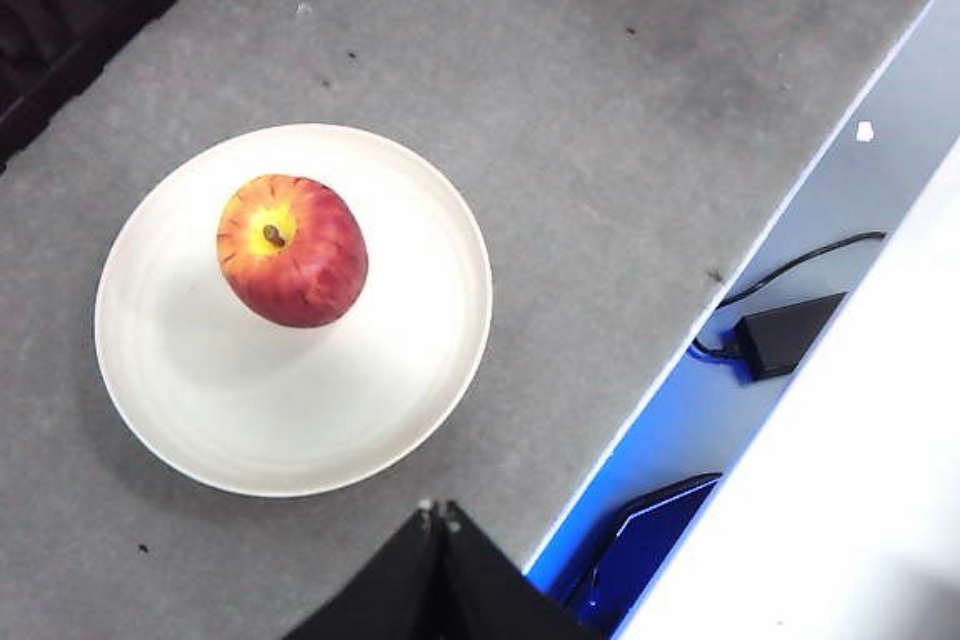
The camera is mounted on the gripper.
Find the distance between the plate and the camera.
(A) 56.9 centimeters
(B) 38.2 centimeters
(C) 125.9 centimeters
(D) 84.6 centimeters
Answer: (B)
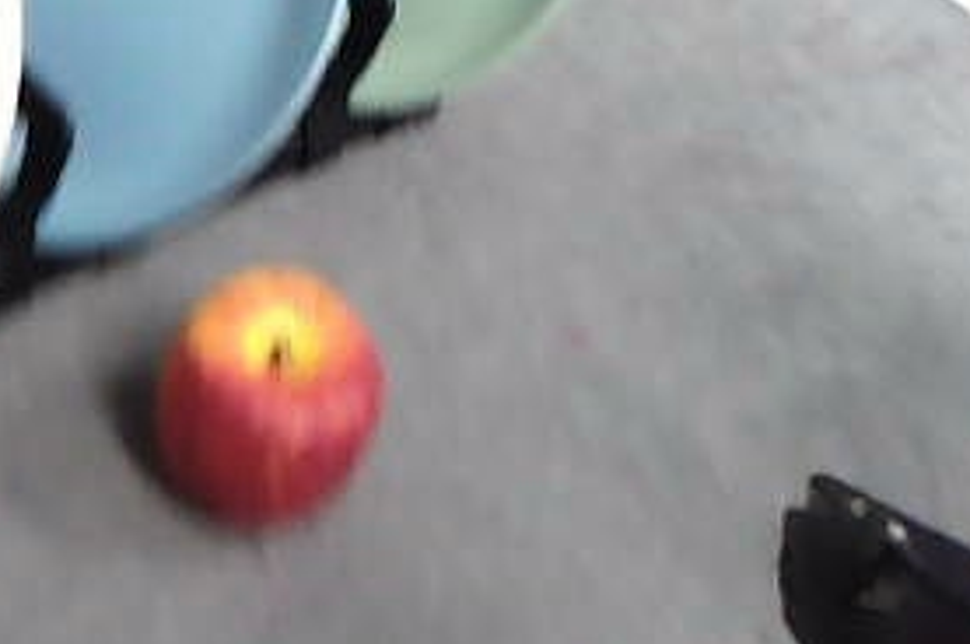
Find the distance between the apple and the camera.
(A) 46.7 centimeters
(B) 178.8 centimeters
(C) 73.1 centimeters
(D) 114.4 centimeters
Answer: (A)
